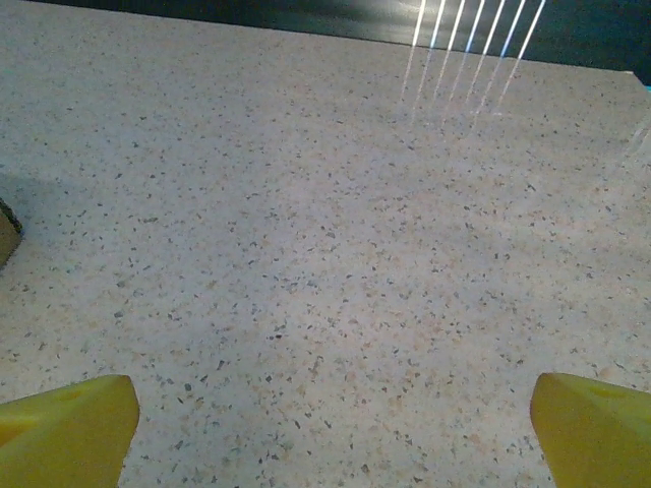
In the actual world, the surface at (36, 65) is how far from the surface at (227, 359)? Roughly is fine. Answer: Approximately 316 millimeters
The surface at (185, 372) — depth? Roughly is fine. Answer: Approximately 167 millimeters
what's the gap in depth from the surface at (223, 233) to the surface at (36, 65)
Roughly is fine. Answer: Approximately 103 millimeters
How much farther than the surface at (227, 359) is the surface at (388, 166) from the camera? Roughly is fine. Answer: Approximately 99 millimeters
